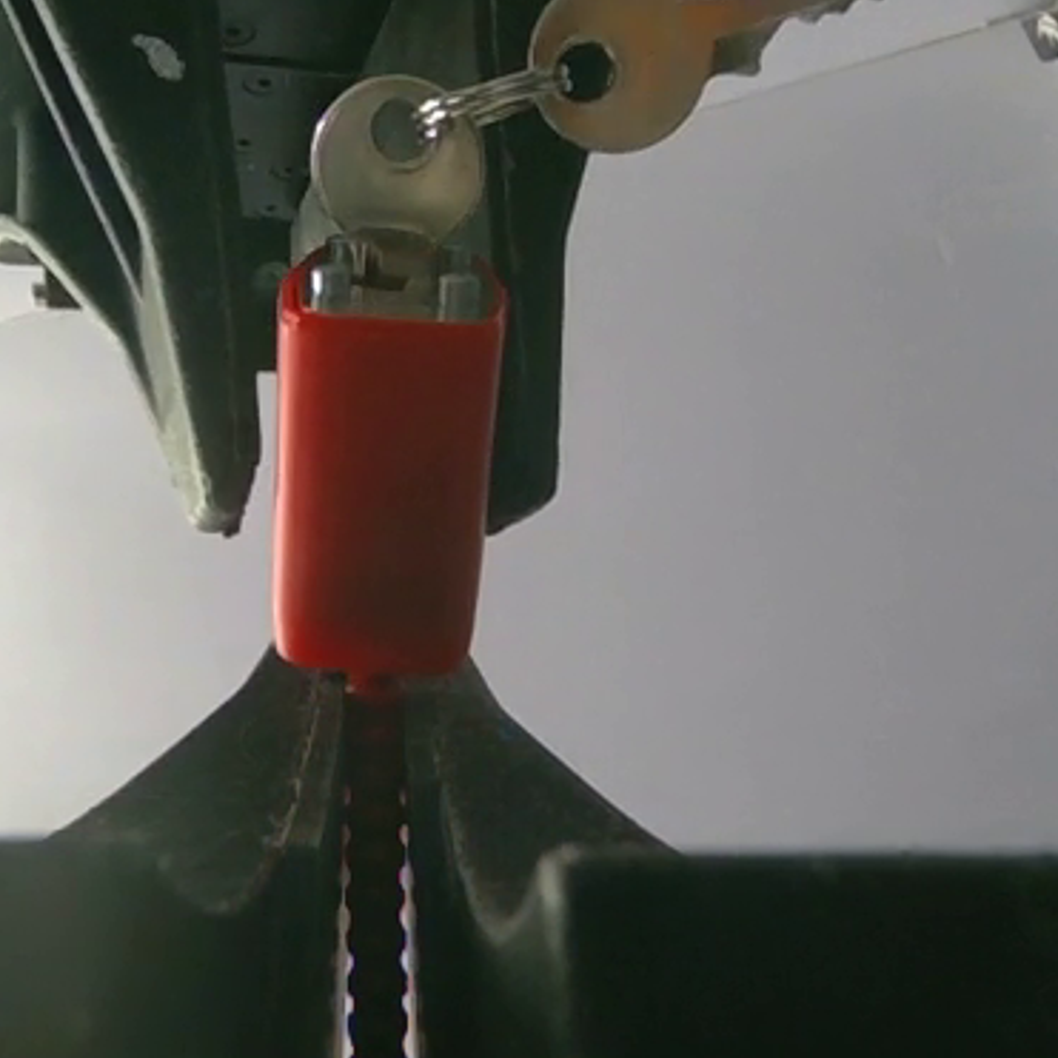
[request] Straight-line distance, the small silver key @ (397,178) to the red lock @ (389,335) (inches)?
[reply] 0.5 inches
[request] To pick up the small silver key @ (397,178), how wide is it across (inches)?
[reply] 0.6 inches
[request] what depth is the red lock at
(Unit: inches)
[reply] 3.8 inches
